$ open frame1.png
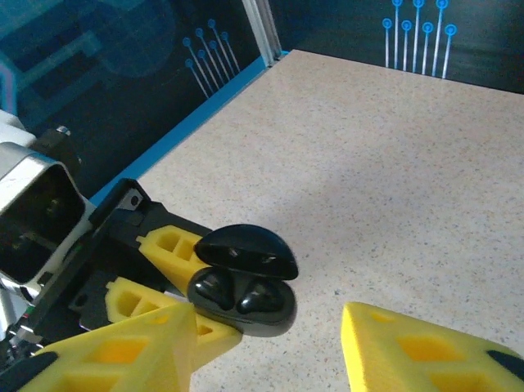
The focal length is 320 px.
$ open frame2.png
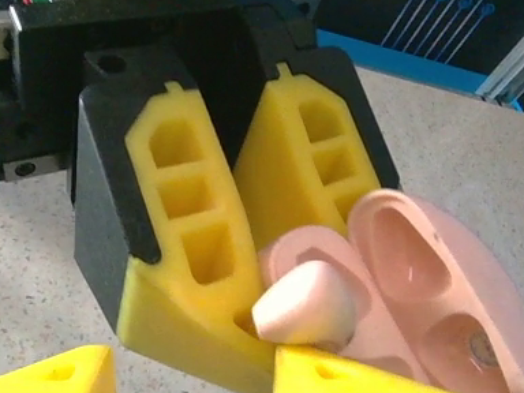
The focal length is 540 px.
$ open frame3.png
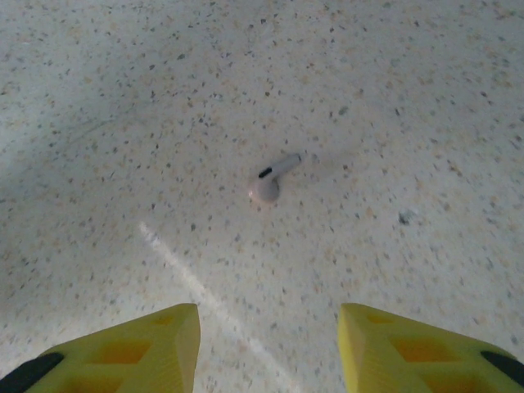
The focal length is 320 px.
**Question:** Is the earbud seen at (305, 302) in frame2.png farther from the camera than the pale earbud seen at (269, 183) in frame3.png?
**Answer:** no

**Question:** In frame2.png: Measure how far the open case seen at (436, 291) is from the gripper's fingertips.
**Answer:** roughly 4.6 centimetres

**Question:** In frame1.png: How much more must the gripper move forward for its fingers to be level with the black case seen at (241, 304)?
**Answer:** roughly 3.0 centimetres

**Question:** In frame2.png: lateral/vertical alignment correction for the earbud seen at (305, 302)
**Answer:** right 1.7 centimetres, up 1.7 centimetres

